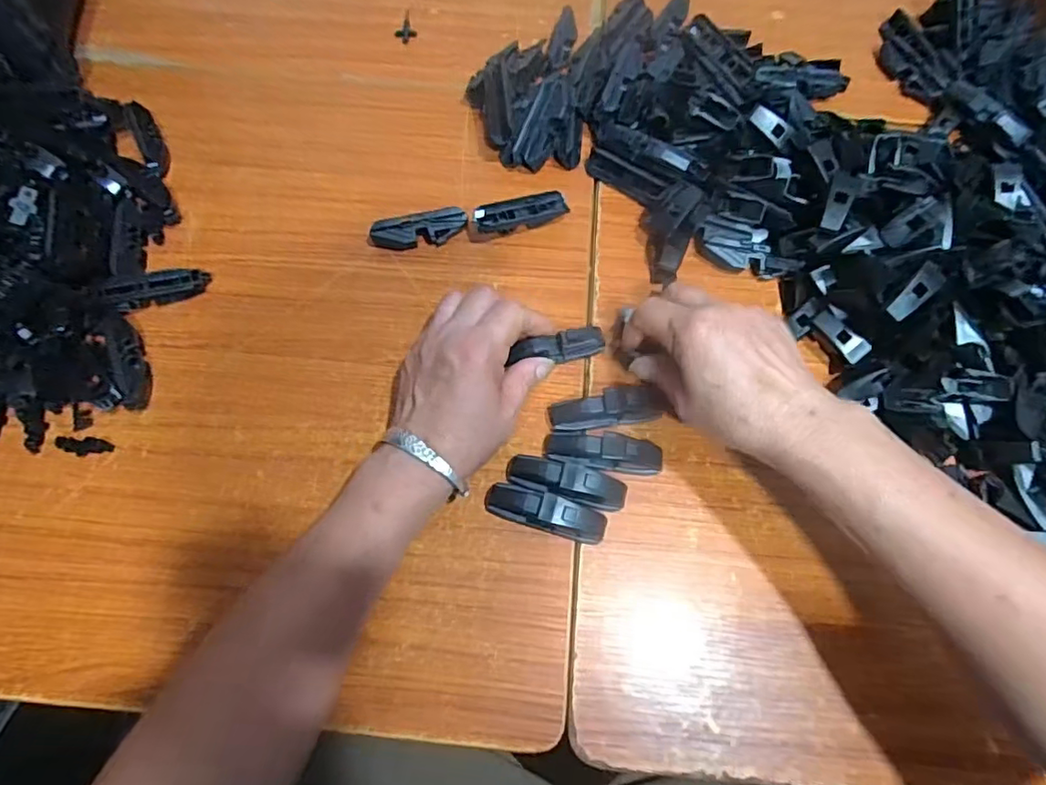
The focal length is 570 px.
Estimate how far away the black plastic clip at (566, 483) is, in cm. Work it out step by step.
Edge pixels: (508, 462), (625, 498)
Physical size ≈ 7.8 cm
Size in pixels = √((625 − 508)² + (498 − 462)²) = 122 px
Depth = focal length × physical size / size in pixels = 570 × 7.8 / 122 = 36.4 cm
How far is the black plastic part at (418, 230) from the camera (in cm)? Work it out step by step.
Edge pixels: (368, 240), (468, 222)
Physical size ≈ 7.8 cm
Size in pixels = √((468 − 368)² + (240 − 222)²) = 102 px
Depth = focal length × physical size / size in pixels = 570 × 7.8 / 102 = 43.6 cm
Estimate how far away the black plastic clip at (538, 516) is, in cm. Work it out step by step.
Edge pixels: (486, 493), (605, 530)
Physical size ≈ 7.8 cm
Size in pixels = √((605 − 486)² + (530 − 493)²) = 125 px
Depth = focal length × physical size / size in pixels = 570 × 7.8 / 125 = 35.6 cm
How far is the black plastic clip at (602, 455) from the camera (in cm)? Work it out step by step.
Edge pixels: (545, 439), (662, 462)
Physical size ≈ 7.8 cm
Size in pixels = √((662 − 545)² + (462 − 439)²) = 119 px
Depth = focal length × physical size / size in pixels = 570 × 7.8 / 119 = 37.4 cm
